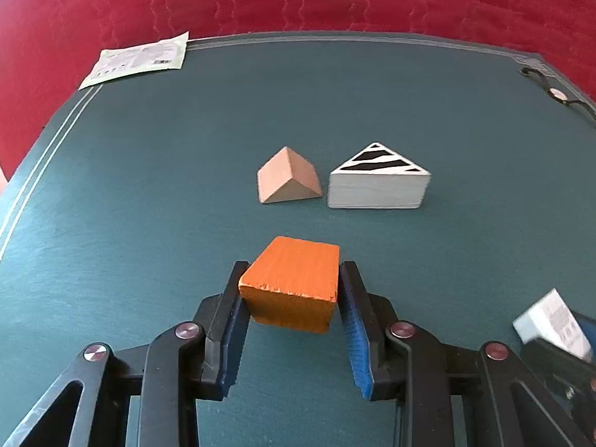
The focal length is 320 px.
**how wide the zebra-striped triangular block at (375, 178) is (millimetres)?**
40 millimetres

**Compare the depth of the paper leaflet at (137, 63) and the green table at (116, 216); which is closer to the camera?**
the green table

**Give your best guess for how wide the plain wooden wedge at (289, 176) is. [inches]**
1.5 inches

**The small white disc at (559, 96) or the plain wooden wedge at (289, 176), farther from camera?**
the small white disc

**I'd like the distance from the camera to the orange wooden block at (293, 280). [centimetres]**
9.5 centimetres

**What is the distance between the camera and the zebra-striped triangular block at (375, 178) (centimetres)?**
17.4 centimetres

